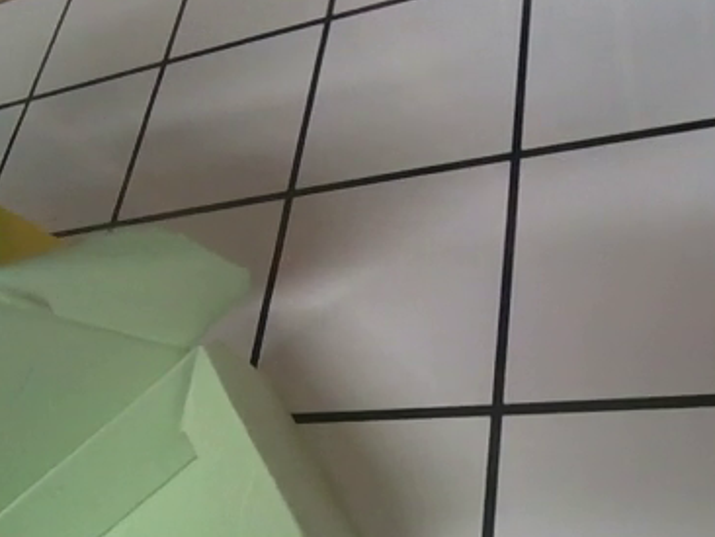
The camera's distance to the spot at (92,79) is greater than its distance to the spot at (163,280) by 23.8 centimeters.
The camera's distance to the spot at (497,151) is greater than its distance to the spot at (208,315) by 5.6 centimeters.
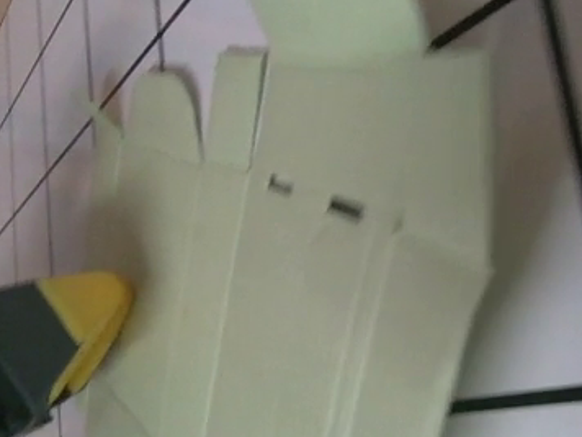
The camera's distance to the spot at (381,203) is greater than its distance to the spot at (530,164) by 4.1 centimeters.
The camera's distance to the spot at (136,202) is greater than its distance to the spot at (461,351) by 18.3 centimeters.
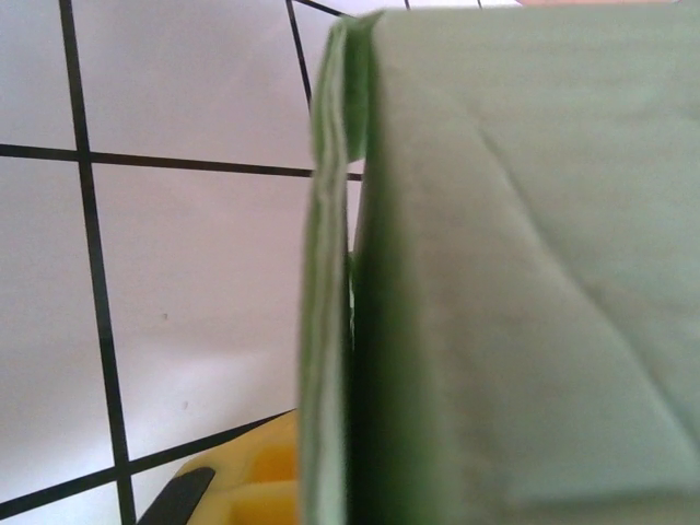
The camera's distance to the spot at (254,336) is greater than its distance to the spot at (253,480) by 9.8 centimeters.
